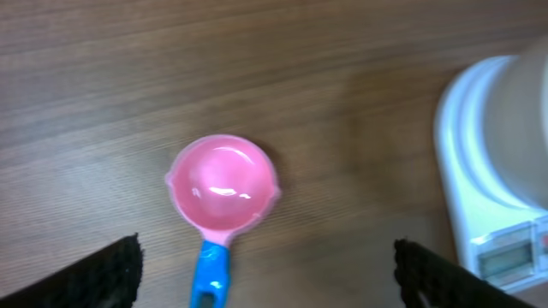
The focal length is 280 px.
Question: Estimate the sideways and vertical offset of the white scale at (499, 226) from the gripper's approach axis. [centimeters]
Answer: Go 20.6 centimeters right and 9.6 centimeters down.

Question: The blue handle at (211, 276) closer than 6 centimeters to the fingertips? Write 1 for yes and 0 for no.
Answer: 0

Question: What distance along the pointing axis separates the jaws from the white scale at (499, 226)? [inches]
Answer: About 5.0 inches, forward only.

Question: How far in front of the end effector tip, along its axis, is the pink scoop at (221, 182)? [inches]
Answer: It's 4.7 inches.

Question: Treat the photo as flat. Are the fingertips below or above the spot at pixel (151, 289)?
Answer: In the photo, the fingertips are above the spot at pixel (151, 289).

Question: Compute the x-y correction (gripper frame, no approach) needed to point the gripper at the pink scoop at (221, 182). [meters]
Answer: You'd move 0.042 meters left and 0.046 meters down.

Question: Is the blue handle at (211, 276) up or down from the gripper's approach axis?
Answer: The gripper should go down.

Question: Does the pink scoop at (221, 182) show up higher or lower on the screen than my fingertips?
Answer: In the picture, the pink scoop at (221, 182) appears higher than the fingertips.

